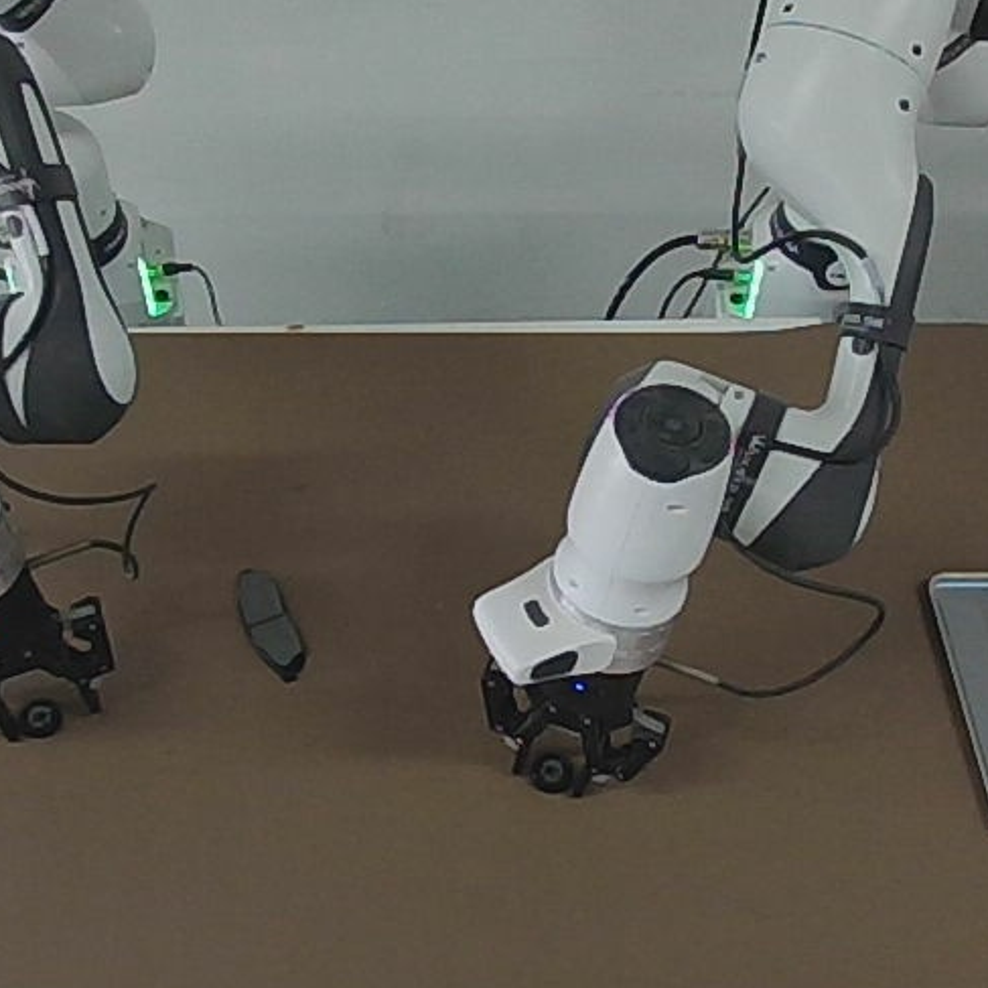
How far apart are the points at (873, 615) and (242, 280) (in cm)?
127.7
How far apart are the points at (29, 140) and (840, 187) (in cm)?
49.7
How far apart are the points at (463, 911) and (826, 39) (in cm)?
62.2
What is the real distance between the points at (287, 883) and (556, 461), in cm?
46.0
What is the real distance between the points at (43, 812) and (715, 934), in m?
0.503
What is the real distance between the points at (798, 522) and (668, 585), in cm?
9.2
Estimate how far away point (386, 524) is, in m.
1.102
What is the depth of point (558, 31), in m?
1.675
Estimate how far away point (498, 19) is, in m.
1.657
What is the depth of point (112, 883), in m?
0.903
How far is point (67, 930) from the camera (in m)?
0.881
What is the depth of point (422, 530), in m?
1.101
